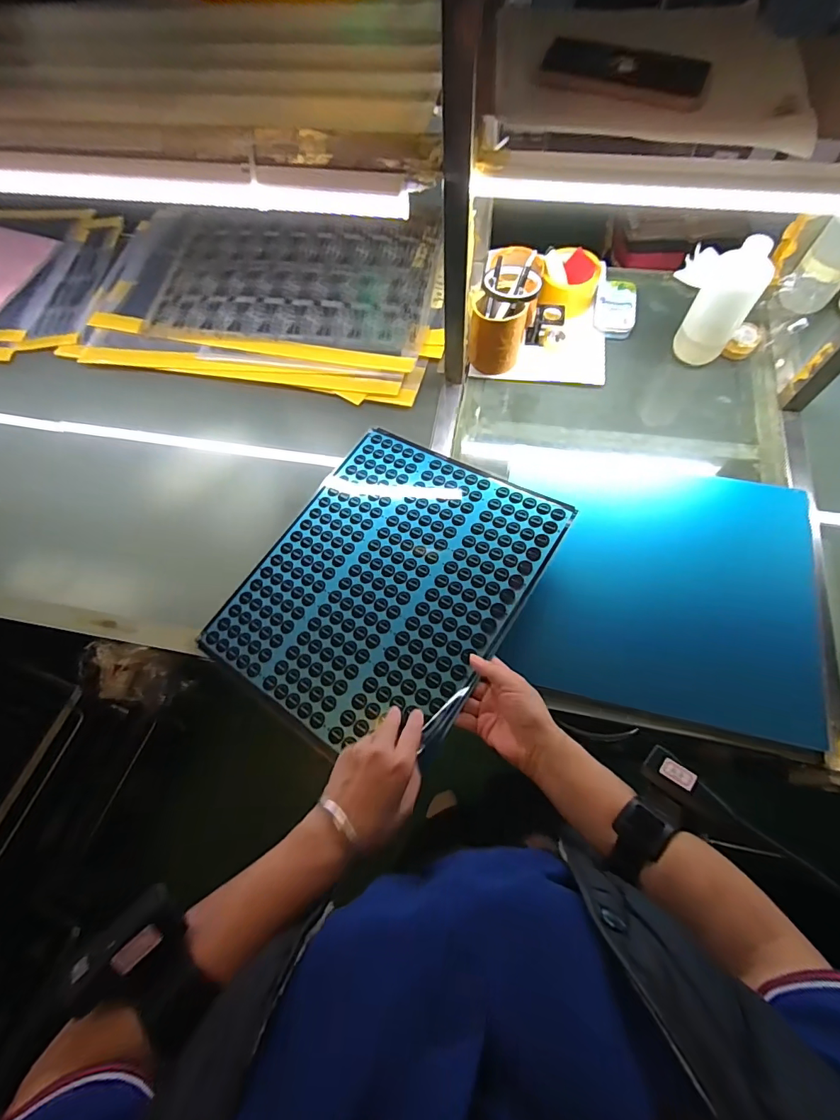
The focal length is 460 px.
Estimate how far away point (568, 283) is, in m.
0.737
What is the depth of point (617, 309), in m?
0.755
